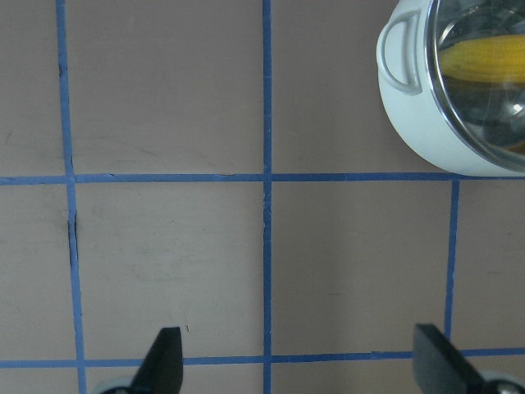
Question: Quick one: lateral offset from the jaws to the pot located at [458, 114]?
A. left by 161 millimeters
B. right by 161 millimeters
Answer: B

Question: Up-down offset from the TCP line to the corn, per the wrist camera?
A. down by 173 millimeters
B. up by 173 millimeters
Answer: B

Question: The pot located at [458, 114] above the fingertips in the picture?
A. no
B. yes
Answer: B

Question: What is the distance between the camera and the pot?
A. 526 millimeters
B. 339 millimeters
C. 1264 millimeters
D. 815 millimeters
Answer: B

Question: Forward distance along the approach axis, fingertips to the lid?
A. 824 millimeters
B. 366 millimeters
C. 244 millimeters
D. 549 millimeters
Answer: C

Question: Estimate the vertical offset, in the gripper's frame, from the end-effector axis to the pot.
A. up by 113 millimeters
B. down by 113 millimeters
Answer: A

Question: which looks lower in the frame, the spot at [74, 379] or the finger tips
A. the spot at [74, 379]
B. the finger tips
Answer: A

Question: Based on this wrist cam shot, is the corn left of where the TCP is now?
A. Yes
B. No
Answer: B

